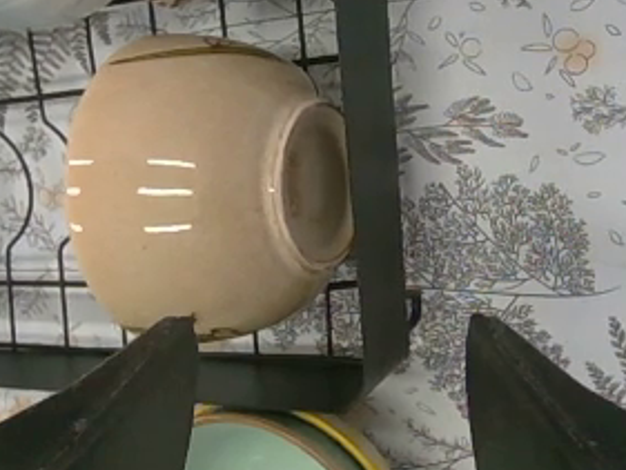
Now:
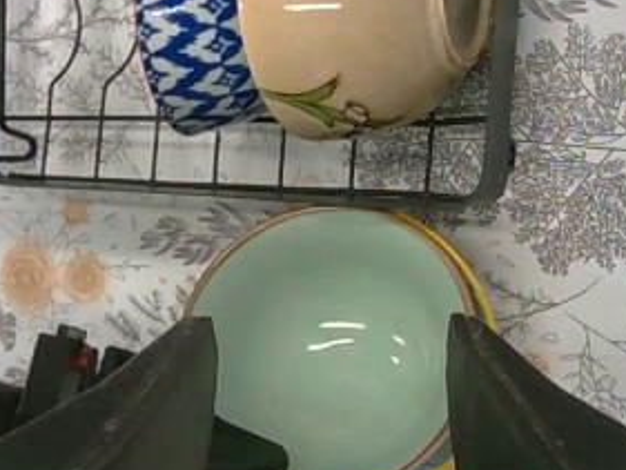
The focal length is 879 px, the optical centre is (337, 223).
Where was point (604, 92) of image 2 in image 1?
[502, 236]
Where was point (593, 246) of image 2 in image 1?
hidden
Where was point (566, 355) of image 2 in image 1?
out of view
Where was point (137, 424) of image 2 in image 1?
on the gripper
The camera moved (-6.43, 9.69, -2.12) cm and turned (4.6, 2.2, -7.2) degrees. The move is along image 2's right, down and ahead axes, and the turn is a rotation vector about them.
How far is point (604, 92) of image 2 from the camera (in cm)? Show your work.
Match in image 1: (502, 236)
Lens distortion: small
Without the rotation = (502, 236) rotated by (-4.6, -2.2, 7.2) degrees = (461, 325)
Parallax in y = 325 - 92 = 233 px
Pixels from centre = 325 - 223 = 102 px
Depth = (focal length × move down - pixels from centre × move ahead) / parallax = (879 × 9.69 - 102 × (-2.12)) / 233 = (8517.51 - (-216.24)) / 233 = 8733.75 / 233 = 37.5 cm
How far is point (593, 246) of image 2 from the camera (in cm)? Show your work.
Match in image 1: hidden, so can't triangulate
Depth ≈ 37.8 cm
